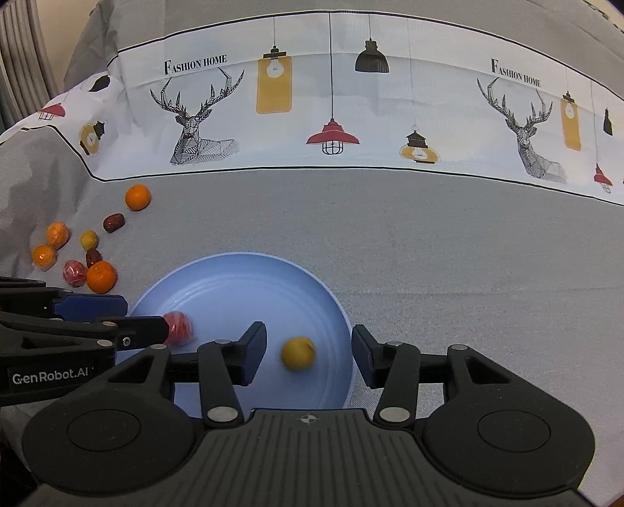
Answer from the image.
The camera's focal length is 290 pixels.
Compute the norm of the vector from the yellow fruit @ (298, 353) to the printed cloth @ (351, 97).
409 mm.
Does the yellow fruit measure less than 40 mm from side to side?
Yes.
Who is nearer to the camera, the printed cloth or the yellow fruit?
The yellow fruit.
